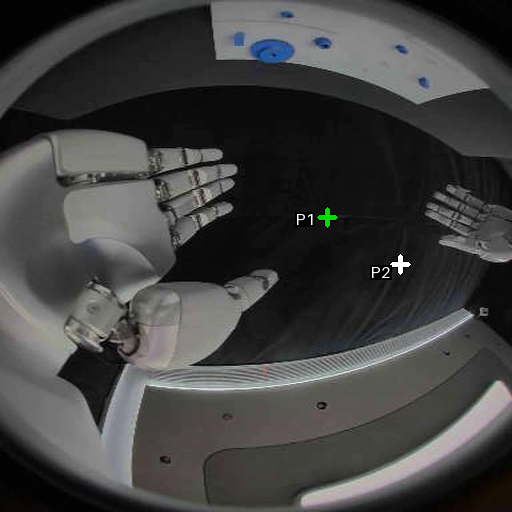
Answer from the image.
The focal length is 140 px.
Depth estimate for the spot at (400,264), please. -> 78.9 cm
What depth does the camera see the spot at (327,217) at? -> 64.8 cm
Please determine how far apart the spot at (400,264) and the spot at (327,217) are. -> 58.2 cm
